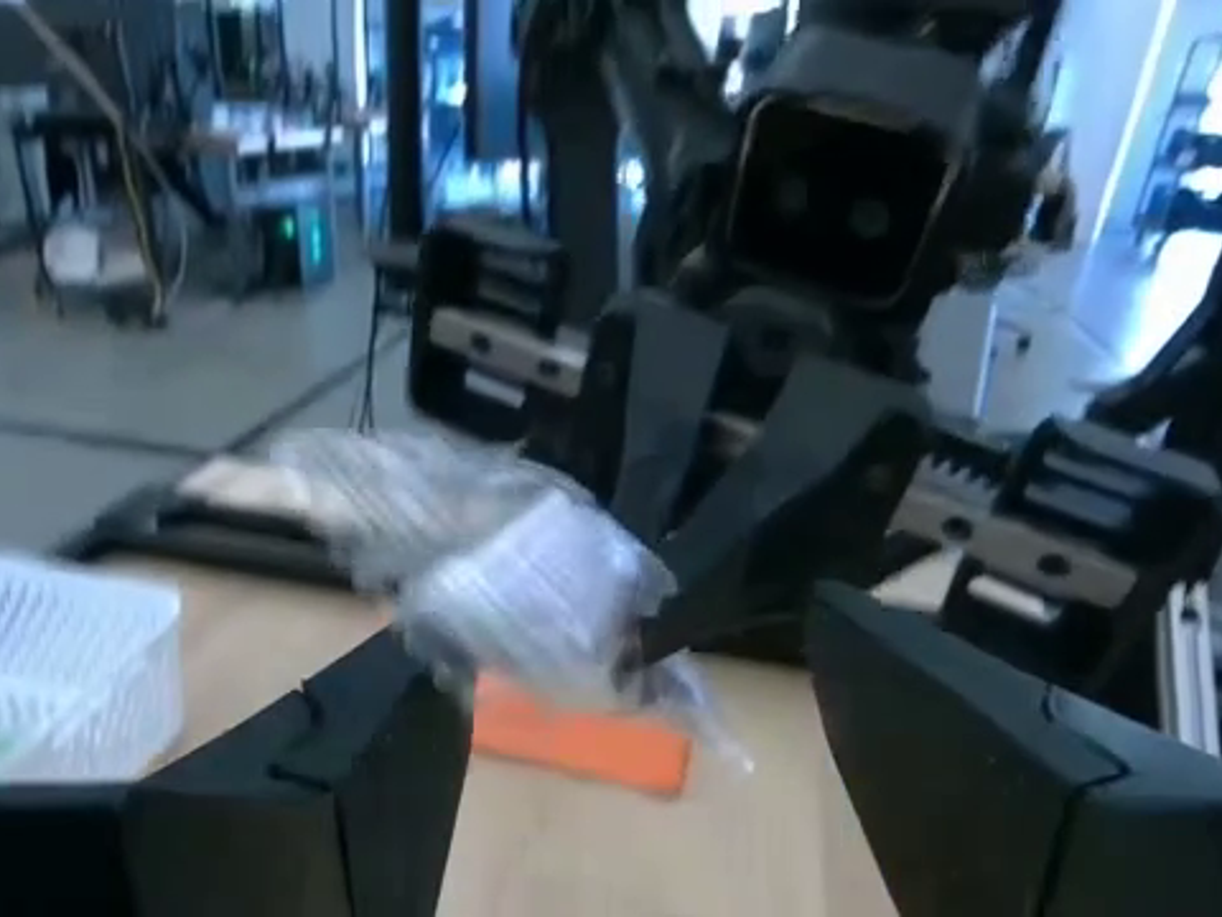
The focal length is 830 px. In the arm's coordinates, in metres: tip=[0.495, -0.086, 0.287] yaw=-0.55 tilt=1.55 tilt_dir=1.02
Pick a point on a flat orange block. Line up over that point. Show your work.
Flat orange block: pixel (581, 739)
Spot straight below the gripper: below the picture
Offset right in the picture ≈ 0.020 m
Offset up in the picture ≈ 0.297 m
Picture right, in the arm's axes = (cos(yaw), sin(yaw)) = (cos(-0.55), sin(-0.55)) = (0.853, -0.523)
Picture up, in the arm's axes = (-sin(yaw), cos(yaw)) = (0.523, 0.853)
Move = offset right × picture right + offset up × picture up = 0.020 × (0.853, -0.523) + 0.297 × (0.523, 0.853) = (0.172, 0.243) m
Target = tip + move = (0.495, -0.086) + (0.172, 0.243) = (0.667, 0.157) m
Distance to move = √(0.172² + 0.243²) = 0.298 m
Already lined up (within 0.02 m)? 0.298 ≥ 0.02, so no
